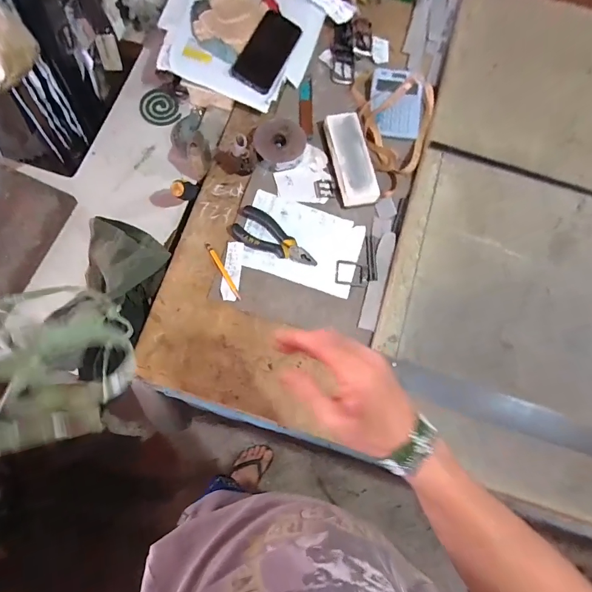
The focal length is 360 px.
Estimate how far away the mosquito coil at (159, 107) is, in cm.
75.8
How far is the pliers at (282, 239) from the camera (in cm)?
64.0
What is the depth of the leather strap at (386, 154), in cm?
69.4
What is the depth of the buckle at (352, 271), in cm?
64.1
